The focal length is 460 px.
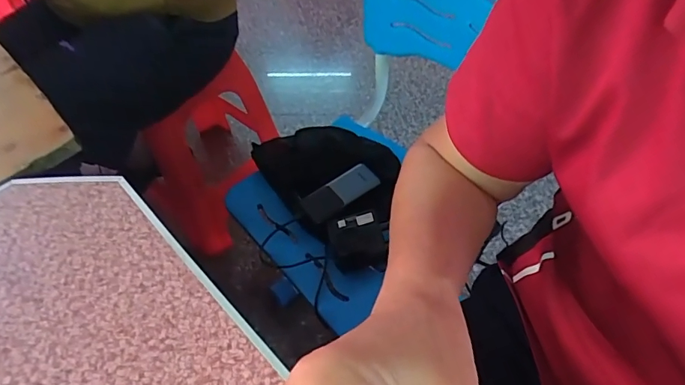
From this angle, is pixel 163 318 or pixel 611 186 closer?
pixel 611 186

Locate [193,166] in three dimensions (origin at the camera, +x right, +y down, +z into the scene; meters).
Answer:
(-0.351, -0.061, 1.076)

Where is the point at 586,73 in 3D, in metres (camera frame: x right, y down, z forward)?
(0.122, -0.060, 0.228)

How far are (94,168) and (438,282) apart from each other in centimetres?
111.6

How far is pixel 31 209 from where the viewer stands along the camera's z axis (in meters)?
0.369

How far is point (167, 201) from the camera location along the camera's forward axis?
1.110m

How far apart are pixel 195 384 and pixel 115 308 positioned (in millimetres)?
84

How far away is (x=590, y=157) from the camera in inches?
9.87

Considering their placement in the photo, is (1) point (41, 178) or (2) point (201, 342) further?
(1) point (41, 178)

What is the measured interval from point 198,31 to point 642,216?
80.5 cm

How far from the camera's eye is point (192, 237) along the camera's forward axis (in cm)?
116.7

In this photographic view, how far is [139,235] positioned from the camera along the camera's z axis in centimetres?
34.3

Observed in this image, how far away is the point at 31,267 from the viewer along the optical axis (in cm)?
33.3

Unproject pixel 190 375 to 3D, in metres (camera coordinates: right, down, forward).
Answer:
(-0.092, 0.111, 0.275)

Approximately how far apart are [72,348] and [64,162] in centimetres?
20.9

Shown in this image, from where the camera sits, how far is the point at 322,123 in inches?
59.71

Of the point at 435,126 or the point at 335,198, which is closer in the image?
the point at 435,126

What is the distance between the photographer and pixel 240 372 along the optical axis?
27.4 centimetres

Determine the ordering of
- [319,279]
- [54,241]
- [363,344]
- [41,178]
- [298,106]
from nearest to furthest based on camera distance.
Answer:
[363,344], [54,241], [41,178], [319,279], [298,106]

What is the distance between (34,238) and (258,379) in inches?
8.53

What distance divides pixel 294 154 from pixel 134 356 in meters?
0.548

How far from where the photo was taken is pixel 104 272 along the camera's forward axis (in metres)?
0.326

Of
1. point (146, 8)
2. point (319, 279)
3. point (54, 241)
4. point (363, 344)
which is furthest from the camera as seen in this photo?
point (146, 8)
